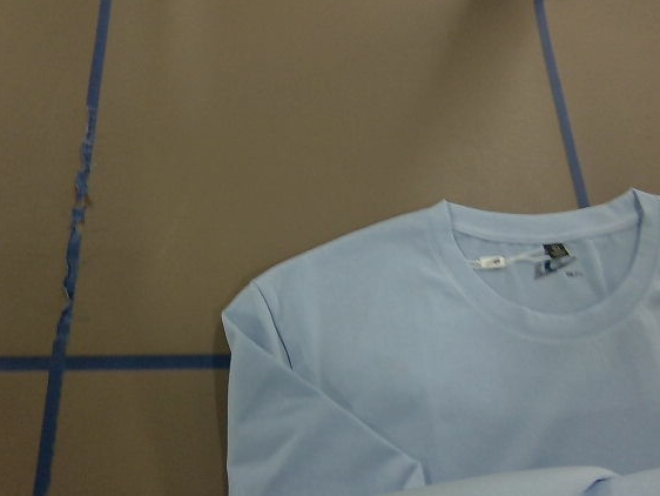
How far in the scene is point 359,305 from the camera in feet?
1.320

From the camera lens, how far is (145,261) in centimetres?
40.1

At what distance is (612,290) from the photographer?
0.426m

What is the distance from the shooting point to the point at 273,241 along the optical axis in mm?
417

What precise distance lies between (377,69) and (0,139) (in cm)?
31.6

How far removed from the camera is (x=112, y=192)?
41.8 centimetres

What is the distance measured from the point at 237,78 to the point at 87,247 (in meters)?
0.189

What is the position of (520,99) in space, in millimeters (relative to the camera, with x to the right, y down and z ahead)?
(167, -130, 487)

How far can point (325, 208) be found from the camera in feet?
1.413

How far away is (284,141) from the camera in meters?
0.449

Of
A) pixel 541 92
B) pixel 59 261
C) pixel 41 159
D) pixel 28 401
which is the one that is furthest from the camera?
pixel 541 92

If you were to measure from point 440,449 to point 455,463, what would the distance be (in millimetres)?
13

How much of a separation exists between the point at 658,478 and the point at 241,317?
26.4 centimetres

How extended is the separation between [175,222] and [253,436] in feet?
0.552

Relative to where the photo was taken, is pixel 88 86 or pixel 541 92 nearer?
pixel 88 86

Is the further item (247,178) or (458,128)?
(458,128)

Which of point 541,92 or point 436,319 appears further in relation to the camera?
point 541,92

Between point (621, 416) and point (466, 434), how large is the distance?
0.113m

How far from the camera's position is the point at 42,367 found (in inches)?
14.41

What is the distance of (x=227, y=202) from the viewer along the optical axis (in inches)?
16.70

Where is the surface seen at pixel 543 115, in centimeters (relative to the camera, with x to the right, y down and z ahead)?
(18.5, -11.5, 48.3)

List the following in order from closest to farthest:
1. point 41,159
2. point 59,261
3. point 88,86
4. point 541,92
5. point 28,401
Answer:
point 28,401 < point 59,261 < point 41,159 < point 88,86 < point 541,92

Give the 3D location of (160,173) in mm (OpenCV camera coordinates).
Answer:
(-134, -59, 428)
